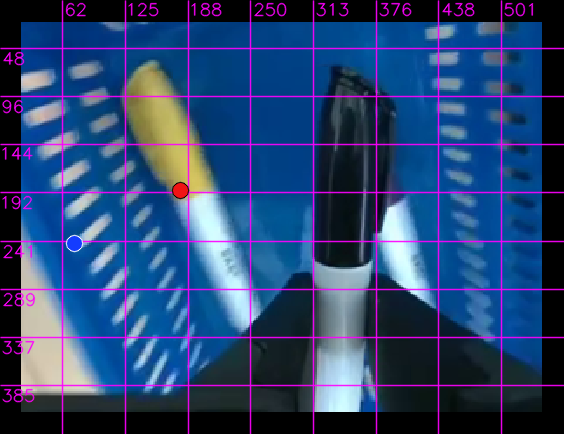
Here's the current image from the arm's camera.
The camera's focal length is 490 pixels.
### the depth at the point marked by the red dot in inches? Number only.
5.7

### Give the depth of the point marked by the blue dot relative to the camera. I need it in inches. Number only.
4.3

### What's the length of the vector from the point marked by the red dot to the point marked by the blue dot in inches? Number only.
1.6

